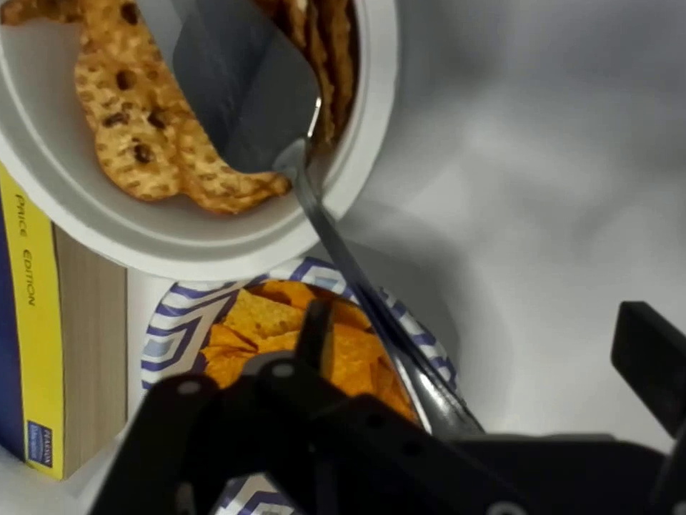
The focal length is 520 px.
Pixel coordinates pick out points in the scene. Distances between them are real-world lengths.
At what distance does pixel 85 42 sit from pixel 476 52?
0.466 ft

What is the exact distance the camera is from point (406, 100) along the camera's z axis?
205 mm

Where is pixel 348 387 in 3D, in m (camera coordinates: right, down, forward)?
(0.002, 0.056, 0.228)

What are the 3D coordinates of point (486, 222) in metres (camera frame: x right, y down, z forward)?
(0.059, -0.015, 0.212)

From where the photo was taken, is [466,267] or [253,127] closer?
[253,127]

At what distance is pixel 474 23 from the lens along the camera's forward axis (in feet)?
0.62

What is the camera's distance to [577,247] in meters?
0.20

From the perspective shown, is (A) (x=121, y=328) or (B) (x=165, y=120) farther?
(A) (x=121, y=328)

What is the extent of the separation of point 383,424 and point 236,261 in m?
0.11

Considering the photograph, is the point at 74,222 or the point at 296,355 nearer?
the point at 296,355

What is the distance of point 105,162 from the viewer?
0.662ft

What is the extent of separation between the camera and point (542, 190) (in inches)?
7.91

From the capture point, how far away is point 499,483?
0.07 metres

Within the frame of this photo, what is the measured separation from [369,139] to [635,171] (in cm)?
10.6

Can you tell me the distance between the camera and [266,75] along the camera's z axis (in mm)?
172

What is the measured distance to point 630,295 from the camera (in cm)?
20.4

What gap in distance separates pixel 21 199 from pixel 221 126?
9.7 cm

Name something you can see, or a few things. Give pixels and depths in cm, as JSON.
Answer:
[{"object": "white bowl", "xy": [379, 108], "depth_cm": 15.2}, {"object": "metal spoon", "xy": [246, 94], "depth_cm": 17.6}]
